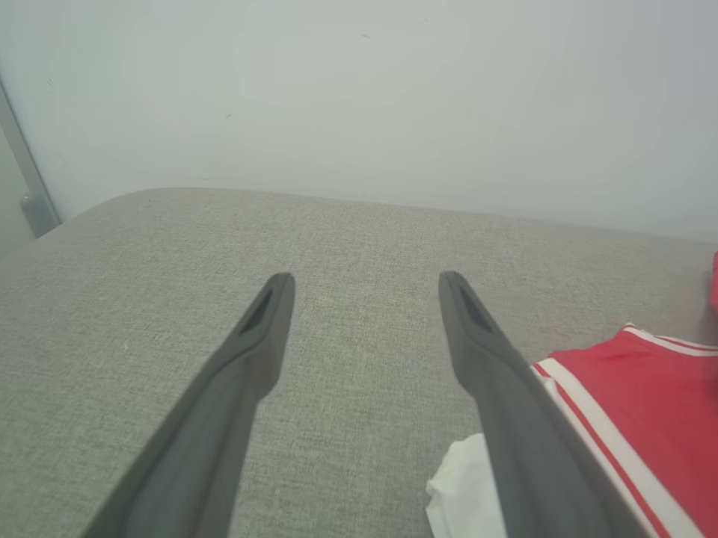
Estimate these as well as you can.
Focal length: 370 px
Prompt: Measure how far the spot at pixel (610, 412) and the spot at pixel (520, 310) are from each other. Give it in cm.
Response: 8.9 cm

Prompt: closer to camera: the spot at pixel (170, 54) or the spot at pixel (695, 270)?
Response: the spot at pixel (695, 270)

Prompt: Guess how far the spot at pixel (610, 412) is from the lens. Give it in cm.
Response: 18.5 cm

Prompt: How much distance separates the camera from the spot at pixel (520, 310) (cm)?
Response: 26.0 cm

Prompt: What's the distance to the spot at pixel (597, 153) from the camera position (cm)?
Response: 49.9 cm

